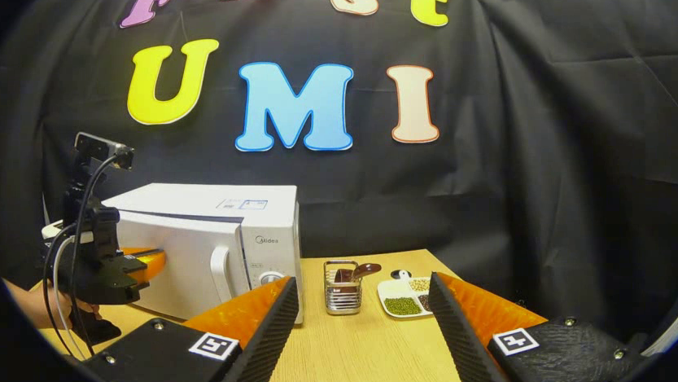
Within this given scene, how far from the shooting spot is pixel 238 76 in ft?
2.206

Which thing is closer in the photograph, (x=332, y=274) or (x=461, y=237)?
(x=332, y=274)

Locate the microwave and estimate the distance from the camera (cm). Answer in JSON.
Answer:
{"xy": [204, 243], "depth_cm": 36.5}

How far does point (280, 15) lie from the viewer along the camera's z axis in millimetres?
660

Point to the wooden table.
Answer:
[359, 377]

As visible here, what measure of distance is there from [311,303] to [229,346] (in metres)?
0.491

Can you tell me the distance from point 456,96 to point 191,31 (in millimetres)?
957

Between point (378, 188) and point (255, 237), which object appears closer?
point (255, 237)

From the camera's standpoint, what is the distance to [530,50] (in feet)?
1.944

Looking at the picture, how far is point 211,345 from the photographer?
0.070m

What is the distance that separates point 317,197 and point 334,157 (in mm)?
143

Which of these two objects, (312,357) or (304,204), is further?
(304,204)

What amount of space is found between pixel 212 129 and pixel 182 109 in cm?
13.0

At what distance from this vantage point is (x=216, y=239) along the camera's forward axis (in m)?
0.366

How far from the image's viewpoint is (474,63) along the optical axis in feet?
2.503

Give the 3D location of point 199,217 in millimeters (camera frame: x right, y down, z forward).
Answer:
(-228, 52, 383)

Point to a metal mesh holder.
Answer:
[342,287]

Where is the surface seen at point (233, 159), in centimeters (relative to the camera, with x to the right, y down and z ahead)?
(-30.9, -9.9, 70.6)

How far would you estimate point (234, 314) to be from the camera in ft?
0.345

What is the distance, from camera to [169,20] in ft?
1.906
